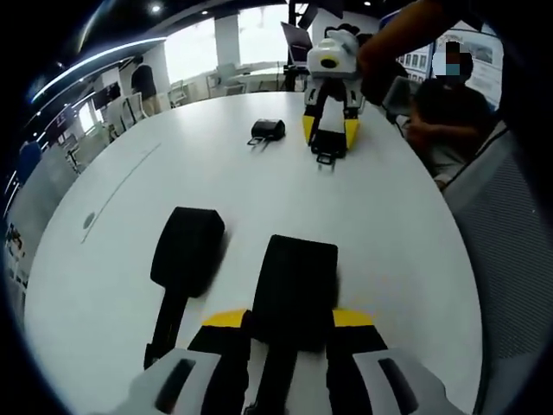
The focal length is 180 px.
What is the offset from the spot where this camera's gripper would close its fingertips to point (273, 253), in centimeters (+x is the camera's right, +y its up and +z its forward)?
(-1.1, 3.7, 0.1)

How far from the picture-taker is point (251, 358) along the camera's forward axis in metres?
0.099

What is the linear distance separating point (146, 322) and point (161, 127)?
584 mm

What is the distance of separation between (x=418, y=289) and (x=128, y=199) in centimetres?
39.3

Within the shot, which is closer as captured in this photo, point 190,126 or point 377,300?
point 377,300

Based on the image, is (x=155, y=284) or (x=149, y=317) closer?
(x=149, y=317)

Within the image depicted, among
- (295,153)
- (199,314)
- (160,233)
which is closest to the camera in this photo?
(199,314)

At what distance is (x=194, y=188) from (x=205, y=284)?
0.433 feet

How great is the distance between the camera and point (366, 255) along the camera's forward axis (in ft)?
0.485

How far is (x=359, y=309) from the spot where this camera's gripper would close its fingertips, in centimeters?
5.4

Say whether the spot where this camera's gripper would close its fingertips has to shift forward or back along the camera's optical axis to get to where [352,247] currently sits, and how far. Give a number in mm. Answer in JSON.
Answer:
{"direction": "forward", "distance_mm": 38}

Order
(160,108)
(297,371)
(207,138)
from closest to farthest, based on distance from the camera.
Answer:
(297,371) < (207,138) < (160,108)

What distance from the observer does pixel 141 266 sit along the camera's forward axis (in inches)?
5.62

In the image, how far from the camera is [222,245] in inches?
6.26

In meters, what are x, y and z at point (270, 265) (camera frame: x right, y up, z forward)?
(-0.009, -0.028, 0.113)

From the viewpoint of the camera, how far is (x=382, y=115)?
1.378ft

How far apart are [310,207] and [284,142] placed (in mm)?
150

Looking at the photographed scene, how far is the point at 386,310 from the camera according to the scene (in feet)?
0.377

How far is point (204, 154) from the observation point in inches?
10.62

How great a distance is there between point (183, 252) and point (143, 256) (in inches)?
3.13

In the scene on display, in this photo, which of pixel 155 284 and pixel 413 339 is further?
pixel 155 284

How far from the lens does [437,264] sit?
0.437 feet

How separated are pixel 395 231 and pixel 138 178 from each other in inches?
15.59

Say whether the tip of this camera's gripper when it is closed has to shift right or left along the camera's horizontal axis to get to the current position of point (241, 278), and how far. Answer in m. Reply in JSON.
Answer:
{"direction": "left", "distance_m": 0.038}

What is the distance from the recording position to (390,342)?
98mm

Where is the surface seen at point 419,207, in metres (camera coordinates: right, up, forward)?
(0.169, 0.017, 0.183)

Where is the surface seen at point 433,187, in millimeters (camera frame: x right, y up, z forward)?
(229, 52, 209)
